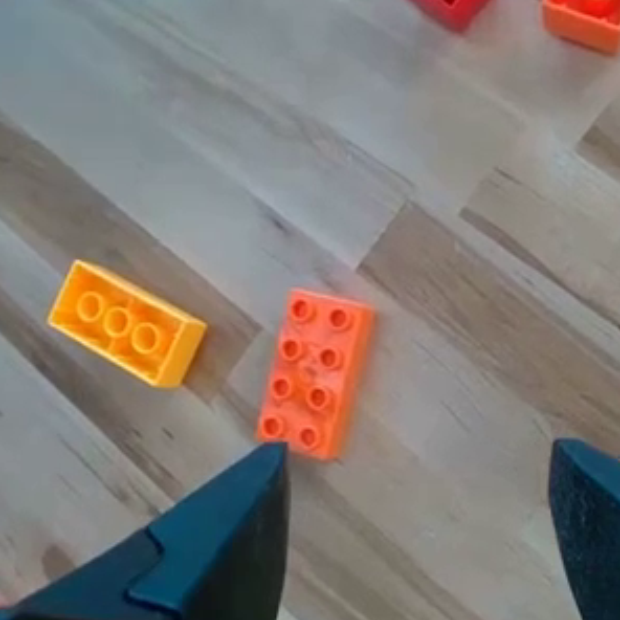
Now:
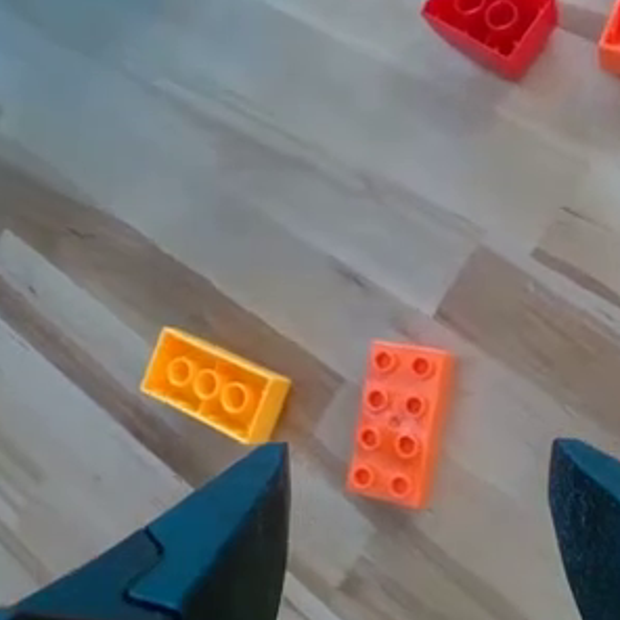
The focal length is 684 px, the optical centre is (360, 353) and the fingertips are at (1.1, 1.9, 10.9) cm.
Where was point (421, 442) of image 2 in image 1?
[334, 395]
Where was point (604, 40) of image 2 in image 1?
out of view
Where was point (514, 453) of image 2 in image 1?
[425, 411]
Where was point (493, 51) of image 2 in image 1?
out of view
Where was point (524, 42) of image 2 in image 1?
out of view
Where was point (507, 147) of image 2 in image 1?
[445, 101]
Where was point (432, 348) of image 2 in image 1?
[351, 301]
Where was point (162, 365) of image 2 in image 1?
[71, 299]
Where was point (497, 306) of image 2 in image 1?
[421, 264]
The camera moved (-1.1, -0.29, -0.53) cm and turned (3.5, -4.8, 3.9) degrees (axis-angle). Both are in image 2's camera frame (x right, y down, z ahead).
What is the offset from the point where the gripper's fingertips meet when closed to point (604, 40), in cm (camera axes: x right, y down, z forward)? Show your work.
Match in image 1: out of view, so can't triangulate
Depth by eye: about 26.2 cm
Right of the camera = (x - centre x) * depth / focal length = (604 - 360) * 26.2 / 684 = 9.3 cm
Down from the camera = (y - centre y) * depth / focal length = (40 - 353) * 26.2 / 684 = -12.0 cm
From the fingertips = (right, down, depth) - fingertips = (9.3, -12.0, 26.2) - (1.1, 1.9, 10.9) = (8.2, -13.9, 15.3) cm
Between the fingers? no
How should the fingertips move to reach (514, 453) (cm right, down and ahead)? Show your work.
Match in image 1: (425, 411)
Lens distortion: small
With the camera's turn undone = (425, 411) rotated by (-3.5, 4.8, -3.9) degrees = (489, 448)
Disparity in x = 489 - 514 = -25 px
Pixels from centre = 489 - 360 = 129 px
Depth = (focal length * move right - pixels from centre * move ahead) / disparity = (684 * (-1.1) - 129 * (-0.53)) / (-25) = (-752.4 - (-68.37)) / (-25) = -684.03 / (-25) = 27.4 cm
Right of the camera = (x - centre x) * depth / focal length = (514 - 360) * 27.4 / 684 = 6.2 cm
Down from the camera = (y - centre y) * depth / focal length = (453 - 353) * 27.4 / 684 = 4.0 cm
From the fingertips = (right, down, depth) - fingertips = (6.2, 4.0, 27.4) - (1.1, 1.9, 10.9) = (5.1, 2.1, 16.5) cm
Between the fingers? no
